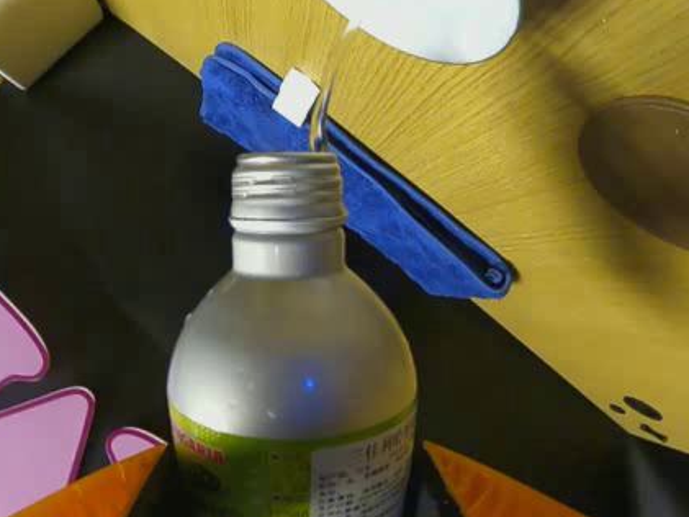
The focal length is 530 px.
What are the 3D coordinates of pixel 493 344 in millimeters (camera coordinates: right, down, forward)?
(152, 100, 513)

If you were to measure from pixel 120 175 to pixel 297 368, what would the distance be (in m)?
0.415

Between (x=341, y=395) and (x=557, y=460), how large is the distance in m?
0.521

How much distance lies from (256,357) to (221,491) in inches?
1.59

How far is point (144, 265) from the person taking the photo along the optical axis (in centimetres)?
44.6

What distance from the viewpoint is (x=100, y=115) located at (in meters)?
0.454

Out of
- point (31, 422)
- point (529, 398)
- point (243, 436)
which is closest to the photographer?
point (243, 436)

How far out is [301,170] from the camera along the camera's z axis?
0.113 m

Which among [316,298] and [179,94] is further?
[179,94]

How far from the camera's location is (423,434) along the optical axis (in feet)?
1.597

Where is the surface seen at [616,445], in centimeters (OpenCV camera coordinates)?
(32.9, 25.7, 53.2)

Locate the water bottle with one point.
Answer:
(293, 413)

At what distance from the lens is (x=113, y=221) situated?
0.444m

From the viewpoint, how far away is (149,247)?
17.66 inches

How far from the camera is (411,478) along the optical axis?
134 mm

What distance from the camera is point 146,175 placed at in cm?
45.7

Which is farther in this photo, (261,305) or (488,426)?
(488,426)

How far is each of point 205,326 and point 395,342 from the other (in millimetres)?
44

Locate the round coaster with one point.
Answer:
(684, 177)
